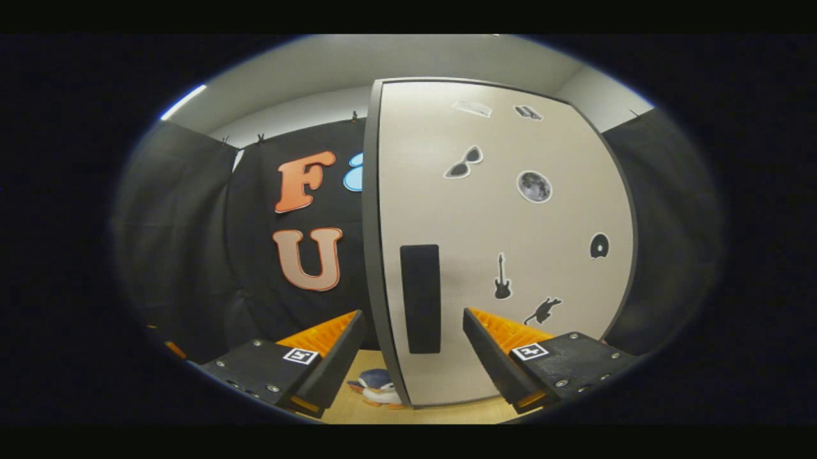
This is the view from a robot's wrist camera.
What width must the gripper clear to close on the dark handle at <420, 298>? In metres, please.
0.038 m

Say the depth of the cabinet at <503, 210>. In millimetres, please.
205 mm

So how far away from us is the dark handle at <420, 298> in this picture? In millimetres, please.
198 mm

